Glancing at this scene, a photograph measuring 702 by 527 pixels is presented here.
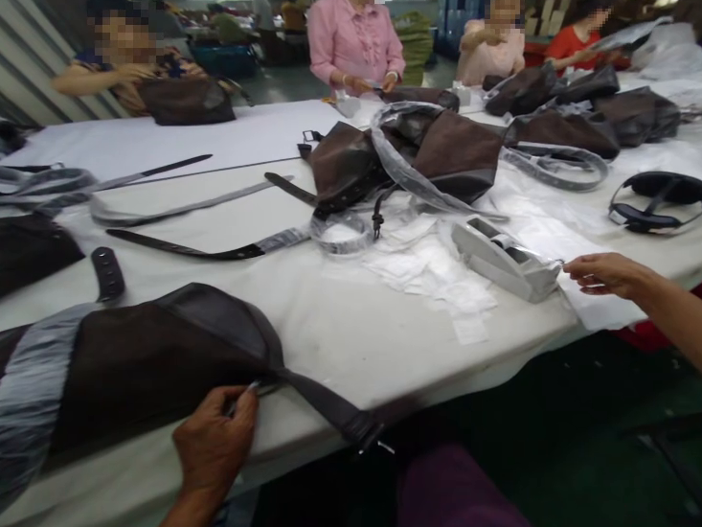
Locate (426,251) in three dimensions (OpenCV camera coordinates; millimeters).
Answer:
(153, -32, 592)

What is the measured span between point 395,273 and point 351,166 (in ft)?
1.069

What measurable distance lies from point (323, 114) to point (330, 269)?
119.4 centimetres

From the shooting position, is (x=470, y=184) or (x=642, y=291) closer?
(x=642, y=291)

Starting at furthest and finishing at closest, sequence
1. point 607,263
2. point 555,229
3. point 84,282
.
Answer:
point 84,282, point 555,229, point 607,263

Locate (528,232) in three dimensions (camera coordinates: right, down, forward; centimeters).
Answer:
(38.0, -8.4, 57.6)

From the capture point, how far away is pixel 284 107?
57.80 inches

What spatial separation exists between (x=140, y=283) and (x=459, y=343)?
0.611 metres

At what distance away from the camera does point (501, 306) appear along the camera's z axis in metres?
0.479

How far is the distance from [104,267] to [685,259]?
46.50 inches

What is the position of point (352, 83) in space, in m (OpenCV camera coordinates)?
(-0.003, -1.116, 1.330)

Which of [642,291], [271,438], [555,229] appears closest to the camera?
[642,291]

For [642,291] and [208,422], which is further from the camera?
[208,422]

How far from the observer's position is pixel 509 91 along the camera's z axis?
1.052 meters

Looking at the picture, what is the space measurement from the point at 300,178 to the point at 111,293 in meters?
0.541

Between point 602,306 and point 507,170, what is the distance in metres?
0.585

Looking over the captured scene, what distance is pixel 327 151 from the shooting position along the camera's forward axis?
2.443ft

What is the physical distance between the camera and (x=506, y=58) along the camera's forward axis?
1420 mm

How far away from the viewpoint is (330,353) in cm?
48.7

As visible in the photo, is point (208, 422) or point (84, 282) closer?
point (208, 422)

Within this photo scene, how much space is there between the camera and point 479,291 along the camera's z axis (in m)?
0.497

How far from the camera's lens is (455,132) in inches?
25.09

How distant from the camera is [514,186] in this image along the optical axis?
2.344ft
